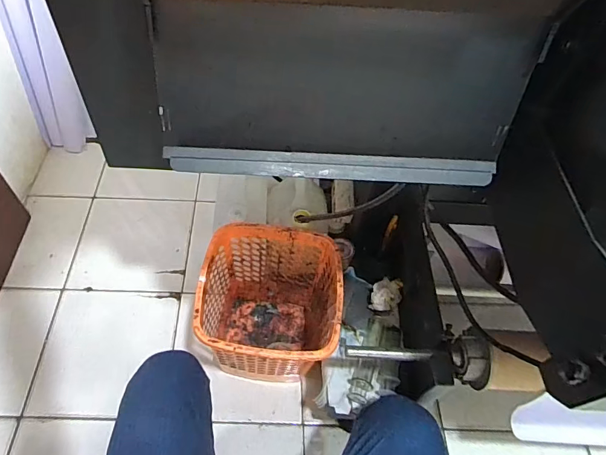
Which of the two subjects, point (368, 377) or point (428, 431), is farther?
point (368, 377)

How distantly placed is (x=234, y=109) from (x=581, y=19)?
34.0 cm

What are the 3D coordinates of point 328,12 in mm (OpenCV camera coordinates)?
(26, -227, 446)

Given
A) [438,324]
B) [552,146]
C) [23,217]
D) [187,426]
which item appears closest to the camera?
[552,146]

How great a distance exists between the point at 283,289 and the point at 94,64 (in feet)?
2.392

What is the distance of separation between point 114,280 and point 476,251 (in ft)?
2.876

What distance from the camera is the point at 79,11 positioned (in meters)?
0.384

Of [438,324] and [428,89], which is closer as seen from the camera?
[428,89]

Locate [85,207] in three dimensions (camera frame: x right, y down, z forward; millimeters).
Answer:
(-666, -62, 1226)

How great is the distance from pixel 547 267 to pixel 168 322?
2.779 feet

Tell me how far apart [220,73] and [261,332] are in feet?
2.363

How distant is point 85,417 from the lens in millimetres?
890

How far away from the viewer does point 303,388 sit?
0.960m

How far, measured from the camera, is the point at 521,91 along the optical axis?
429 millimetres

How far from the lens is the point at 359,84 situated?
0.469 meters

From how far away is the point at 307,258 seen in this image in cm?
93.2

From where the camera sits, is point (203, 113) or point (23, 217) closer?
point (203, 113)

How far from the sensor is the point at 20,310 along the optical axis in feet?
3.301

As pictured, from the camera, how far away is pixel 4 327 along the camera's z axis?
979 millimetres

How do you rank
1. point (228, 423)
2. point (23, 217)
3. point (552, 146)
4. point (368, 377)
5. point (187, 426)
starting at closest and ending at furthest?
point (552, 146) < point (187, 426) < point (368, 377) < point (228, 423) < point (23, 217)

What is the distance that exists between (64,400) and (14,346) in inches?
7.76

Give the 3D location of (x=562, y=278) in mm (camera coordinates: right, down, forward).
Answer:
(256, 51, 440)

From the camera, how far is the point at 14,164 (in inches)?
46.20
